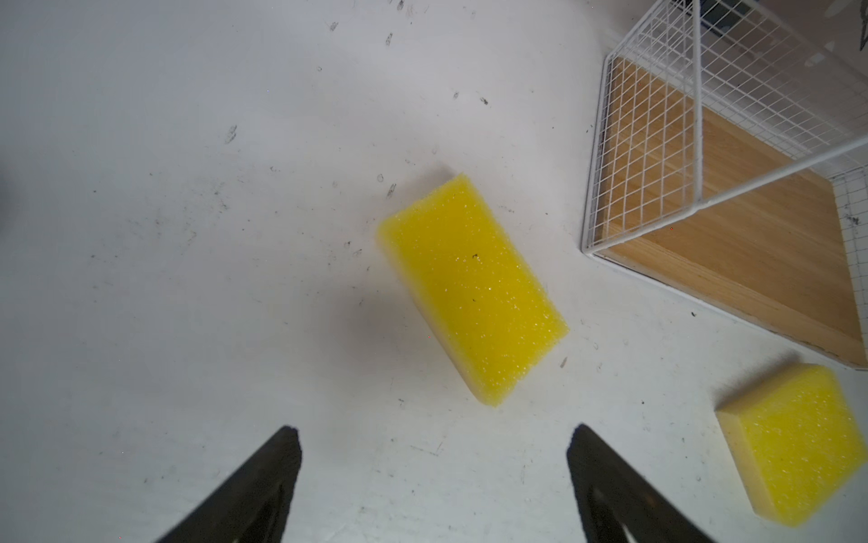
Along the line the hand is pointing, how far ahead of the fingertips does the bright yellow foam sponge at (x=492, y=317) lie? Answer in centimeters. Reply in plain English.

Approximately 8.4 cm.

Lateral offset, tool tip to the bright yellow foam sponge at (x=492, y=317)? Answer in centimeters. Reply in plain English.

That's 3.7 cm to the right.

